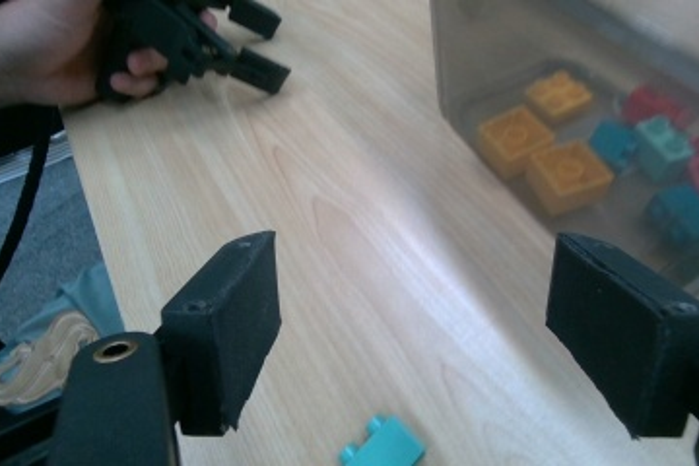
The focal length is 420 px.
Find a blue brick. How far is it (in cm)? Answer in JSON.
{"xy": [665, 148], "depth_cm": 14.1}
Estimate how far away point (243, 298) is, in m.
0.080
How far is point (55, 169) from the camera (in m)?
1.264
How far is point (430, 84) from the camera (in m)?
0.320
